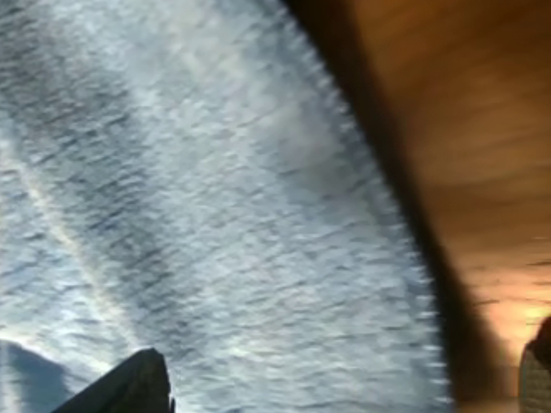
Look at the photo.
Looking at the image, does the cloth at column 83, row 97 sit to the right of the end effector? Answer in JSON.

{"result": false}

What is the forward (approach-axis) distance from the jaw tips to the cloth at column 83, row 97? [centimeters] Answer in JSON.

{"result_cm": 6.4}

